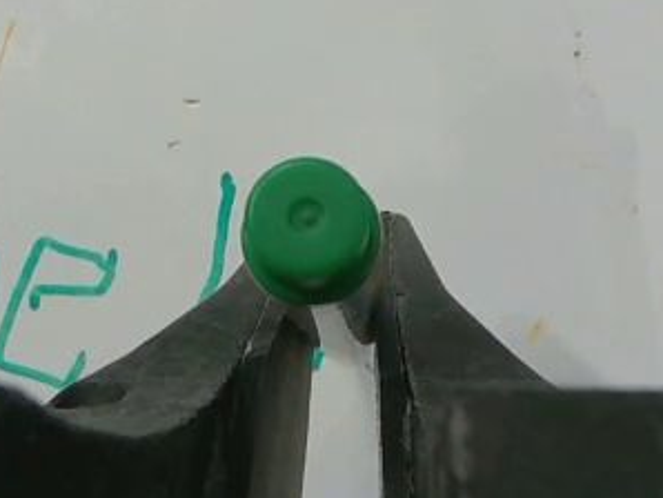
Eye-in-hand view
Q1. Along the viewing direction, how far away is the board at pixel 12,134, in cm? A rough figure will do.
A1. 20

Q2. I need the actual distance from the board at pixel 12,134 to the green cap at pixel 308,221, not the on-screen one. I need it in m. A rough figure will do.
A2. 0.13

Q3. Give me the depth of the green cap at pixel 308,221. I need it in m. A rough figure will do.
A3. 0.10

